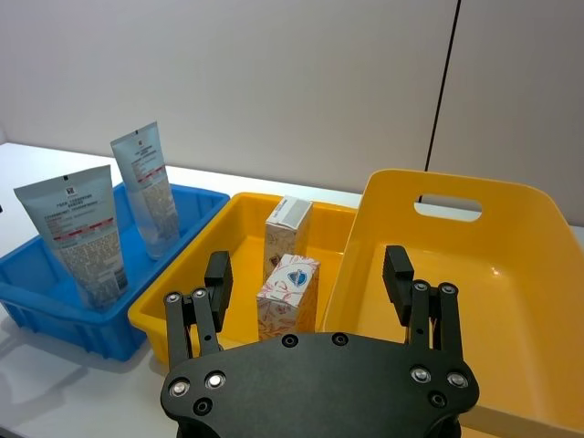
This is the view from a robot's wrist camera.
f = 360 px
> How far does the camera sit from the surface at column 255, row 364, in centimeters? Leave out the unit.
11.6
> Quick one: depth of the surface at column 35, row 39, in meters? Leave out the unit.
0.672
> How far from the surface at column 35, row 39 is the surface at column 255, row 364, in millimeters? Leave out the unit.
827
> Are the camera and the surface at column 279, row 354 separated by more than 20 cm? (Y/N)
N
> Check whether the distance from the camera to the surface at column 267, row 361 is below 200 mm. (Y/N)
Y
